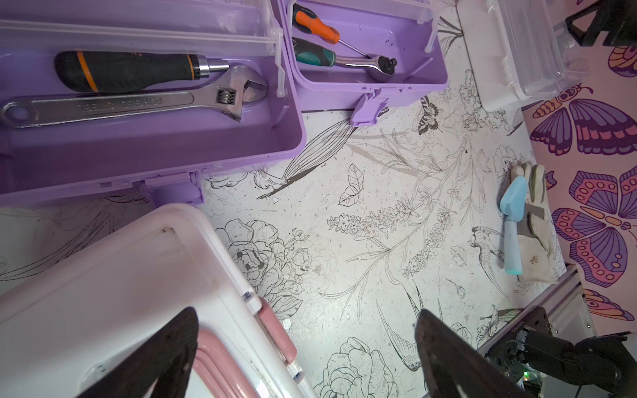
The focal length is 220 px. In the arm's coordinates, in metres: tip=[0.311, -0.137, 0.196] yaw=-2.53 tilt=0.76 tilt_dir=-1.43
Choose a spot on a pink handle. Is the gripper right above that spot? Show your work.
Pink handle: pixel (268, 318)
Spot straight below the gripper: (246, 270)
Gap right in the picture ≈ 0.008 m
Gap up in the picture ≈ -0.028 m
Picture right, in the arm's axes = (cos(yaw), sin(yaw)) = (cos(-2.53), sin(-2.53)) = (-0.819, -0.574)
Picture up, in the arm's axes = (-sin(yaw), cos(yaw)) = (0.574, -0.819)
Move = gap right × picture right + gap up × picture up = 0.008 × (-0.819, -0.574) + (-0.028) × (0.574, -0.819) = (-0.023, 0.018) m
Goal = tip + move = (0.311, -0.137) + (-0.023, 0.018) = (0.288, -0.119) m
Distance to move = √((-0.023)² + 0.018²) = 0.029 m
Lined up (within 0.02 m)? 0.029 ≥ 0.02, so no
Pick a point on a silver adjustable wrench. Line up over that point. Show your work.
Silver adjustable wrench: pixel (242, 86)
Spot straight below the gripper: (246, 270)
Gap right in the picture ≈ -0.018 m
Gap up in the picture ≈ 0.209 m
Picture right, in the arm's axes = (cos(yaw), sin(yaw)) = (cos(-2.53), sin(-2.53)) = (-0.819, -0.574)
Picture up, in the arm's axes = (-sin(yaw), cos(yaw)) = (0.574, -0.819)
Move = gap right × picture right + gap up × picture up = -0.018 × (-0.819, -0.574) + 0.209 × (0.574, -0.819) = (0.135, -0.161) m
Goal = tip + move = (0.311, -0.137) + (0.135, -0.161) = (0.446, -0.298) m
Distance to move = √(0.135² + (-0.161)²) = 0.210 m
Already lined up (within 0.02 m)? 0.210 ≥ 0.02, so no
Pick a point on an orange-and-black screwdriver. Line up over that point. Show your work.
Orange-and-black screwdriver: pixel (306, 21)
Spot straight below the gripper: (246, 270)
Gap right in the picture ≈ 0.063 m
Gap up in the picture ≈ 0.318 m
Picture right, in the arm's axes = (cos(yaw), sin(yaw)) = (cos(-2.53), sin(-2.53)) = (-0.819, -0.574)
Picture up, in the arm's axes = (-sin(yaw), cos(yaw)) = (0.574, -0.819)
Move = gap right × picture right + gap up × picture up = 0.063 × (-0.819, -0.574) + 0.318 × (0.574, -0.819) = (0.131, -0.297) m
Goal = tip + move = (0.311, -0.137) + (0.131, -0.297) = (0.442, -0.434) m
Distance to move = √(0.131² + (-0.297)²) = 0.325 m
Already lined up (within 0.02 m)? 0.325 ≥ 0.02, so no
